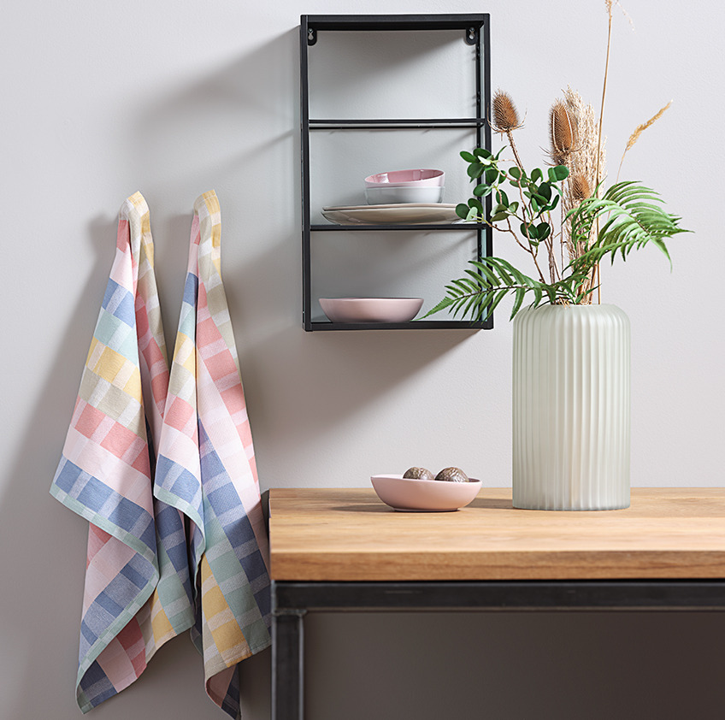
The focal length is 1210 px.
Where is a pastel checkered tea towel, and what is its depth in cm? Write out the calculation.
Location: (214, 469)
Edge pixels: (197, 199), (235, 717)
Span in pixels = sqrt((235 - 197)^2 + (717 - 199)^2) = 519 px
Actual span ≈ 73.8 cm
Depth = focal length * actual span / span in pixels = 1210 * 73.8 / 519 = 172.1 cm
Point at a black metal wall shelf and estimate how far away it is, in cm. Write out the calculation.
Location: (312, 124)
Edge pixels: (368, 329), (409, 16)
Span in pixels = sqrt((409 - 368)^2 + (329 - 16)^2) = 316 px
Actual span ≈ 46.0 cm
Depth = focal length * actual span / span in pixels = 1210 * 46.0 / 316 = 176.1 cm
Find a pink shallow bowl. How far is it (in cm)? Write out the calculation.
Location: (424, 493)
Edge pixels: (374, 489), (474, 496)
Span in pixels = sqrt((474 - 374)^2 + (496 - 489)^2) = 100 px
Actual span ≈ 13.1 cm
Depth = focal length * actual span / span in pixels = 1210 * 13.1 / 100 = 158.5 cm
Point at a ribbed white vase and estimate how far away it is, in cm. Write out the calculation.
Location: (571, 408)
Edge pixels: (569, 509), (571, 305)
Span in pixels = sqrt((571 - 569)^2 + (509 - 305)^2) = 204 px
Actual span ≈ 27.2 cm
Depth = focal length * actual span / span in pixels = 1210 * 27.2 / 204 = 161.3 cm
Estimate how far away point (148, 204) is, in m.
1.825
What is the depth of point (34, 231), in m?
1.812
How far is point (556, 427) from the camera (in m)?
1.613
